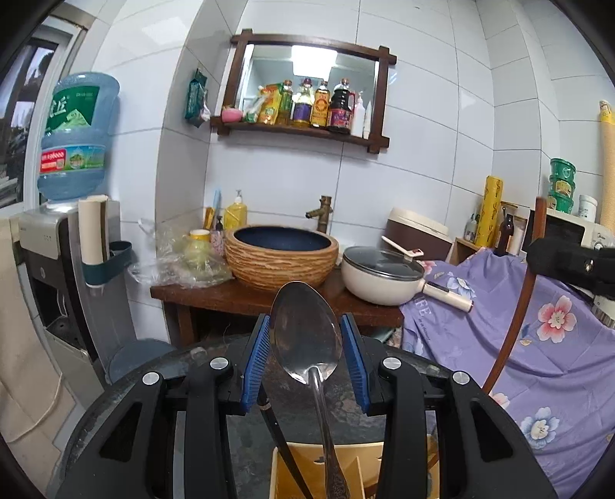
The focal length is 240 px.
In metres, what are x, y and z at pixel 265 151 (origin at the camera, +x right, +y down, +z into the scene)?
(-0.178, -0.460, 0.932)

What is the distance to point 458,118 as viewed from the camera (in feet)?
2.89

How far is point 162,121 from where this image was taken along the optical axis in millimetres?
514

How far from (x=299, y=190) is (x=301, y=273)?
47.3 cm

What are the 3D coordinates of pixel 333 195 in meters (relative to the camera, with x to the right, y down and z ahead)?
(0.113, -0.276, 1.005)

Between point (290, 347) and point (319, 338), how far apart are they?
1.6 centimetres

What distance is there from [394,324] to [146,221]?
0.81 m

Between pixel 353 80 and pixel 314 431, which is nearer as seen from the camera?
pixel 314 431

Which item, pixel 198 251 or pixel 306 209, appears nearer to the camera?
pixel 198 251

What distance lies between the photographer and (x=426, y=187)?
1.00 m

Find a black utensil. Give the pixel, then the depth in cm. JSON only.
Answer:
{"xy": [283, 445], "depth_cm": 13.2}

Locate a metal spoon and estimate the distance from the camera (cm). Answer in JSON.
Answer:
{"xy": [304, 338], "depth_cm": 11.7}

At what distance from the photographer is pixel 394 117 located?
0.89 metres

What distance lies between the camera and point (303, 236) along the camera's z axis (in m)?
0.93

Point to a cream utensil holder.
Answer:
(373, 462)

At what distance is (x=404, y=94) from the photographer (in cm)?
85.3

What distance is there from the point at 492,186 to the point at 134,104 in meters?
1.49

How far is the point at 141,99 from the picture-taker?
47.6 centimetres

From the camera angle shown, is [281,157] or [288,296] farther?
[281,157]

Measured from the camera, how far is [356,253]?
78.2 cm
